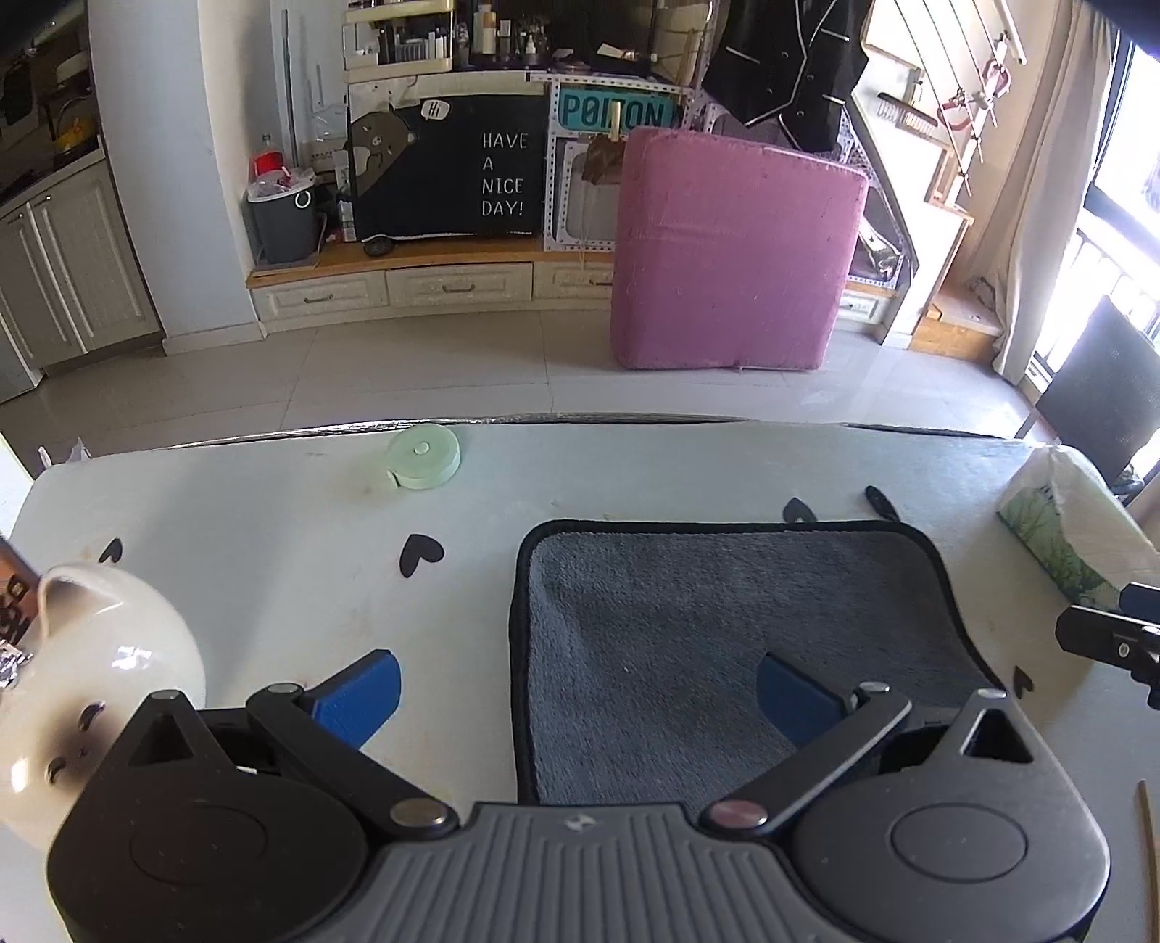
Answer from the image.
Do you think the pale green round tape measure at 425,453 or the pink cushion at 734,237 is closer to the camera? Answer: That would be the pale green round tape measure.
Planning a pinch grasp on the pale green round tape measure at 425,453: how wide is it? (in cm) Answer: Something like 5.0 centimeters.
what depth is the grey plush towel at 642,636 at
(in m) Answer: 0.285 meters or so.
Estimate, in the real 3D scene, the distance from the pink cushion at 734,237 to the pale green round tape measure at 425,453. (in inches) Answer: Around 52.7 inches.
